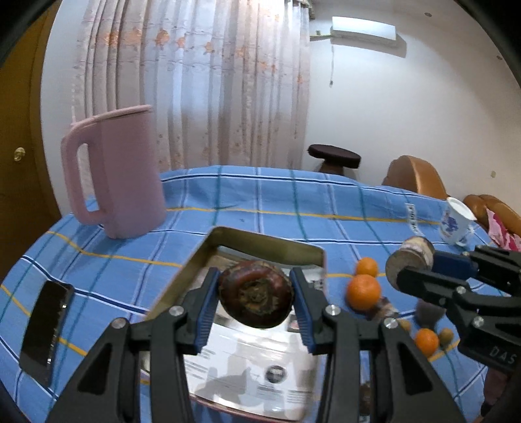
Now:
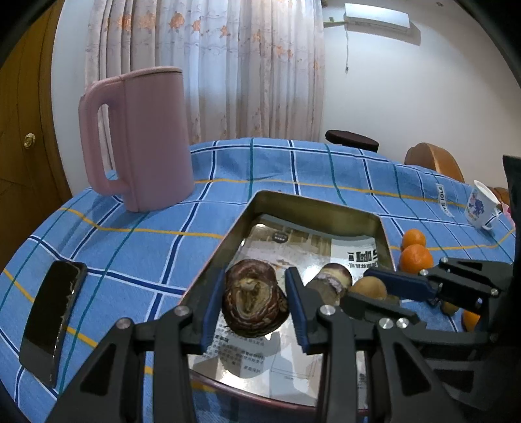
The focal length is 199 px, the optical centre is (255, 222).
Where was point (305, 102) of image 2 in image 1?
[288, 117]
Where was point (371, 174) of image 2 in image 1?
[335, 199]
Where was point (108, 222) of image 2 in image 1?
[91, 247]
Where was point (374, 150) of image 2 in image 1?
[355, 165]
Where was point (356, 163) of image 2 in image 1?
[320, 189]
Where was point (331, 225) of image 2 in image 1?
[282, 256]
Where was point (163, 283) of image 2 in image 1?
[134, 304]
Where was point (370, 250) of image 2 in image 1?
[317, 279]
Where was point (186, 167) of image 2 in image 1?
[157, 198]
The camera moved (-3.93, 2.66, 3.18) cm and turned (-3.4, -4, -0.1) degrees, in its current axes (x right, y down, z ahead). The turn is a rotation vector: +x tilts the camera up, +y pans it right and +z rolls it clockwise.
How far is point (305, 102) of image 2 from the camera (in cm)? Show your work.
Same point in image 1: (288, 117)
Lens distortion: too large to triangulate
Depth: about 174.3 cm
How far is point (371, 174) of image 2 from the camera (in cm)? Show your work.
Same point in image 1: (335, 199)
Lens distortion: too large to triangulate
Depth: about 34.4 cm
